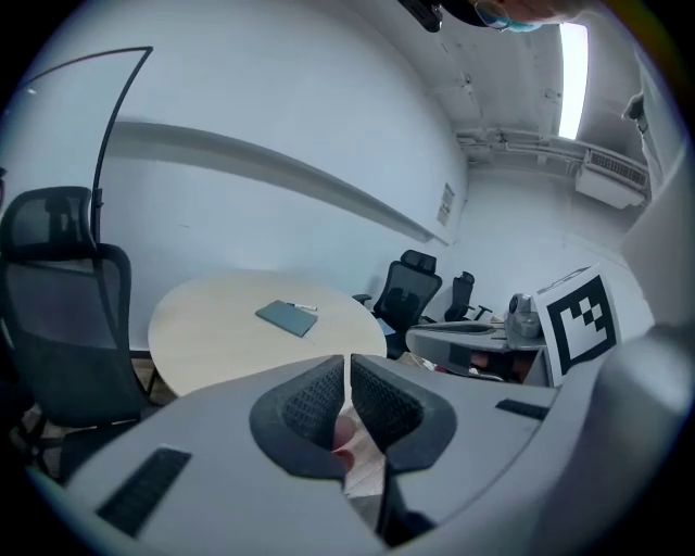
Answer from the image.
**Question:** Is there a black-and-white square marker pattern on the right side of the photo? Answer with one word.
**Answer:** Yes

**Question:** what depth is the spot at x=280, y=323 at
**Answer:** ~23.5 inches

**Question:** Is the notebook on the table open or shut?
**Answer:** The notebook is shut and lying flat.

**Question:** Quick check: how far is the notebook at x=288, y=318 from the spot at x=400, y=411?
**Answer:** ~25.3 inches

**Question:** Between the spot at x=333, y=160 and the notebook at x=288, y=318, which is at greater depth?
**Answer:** the spot at x=333, y=160

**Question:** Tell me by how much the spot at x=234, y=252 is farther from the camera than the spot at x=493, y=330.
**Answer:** ~31.8 inches

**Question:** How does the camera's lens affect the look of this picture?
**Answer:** The wide fisheye lens bends straight lines and leaves dark, rounded corners.

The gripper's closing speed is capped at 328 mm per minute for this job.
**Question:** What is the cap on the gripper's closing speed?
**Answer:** 328 mm per minute

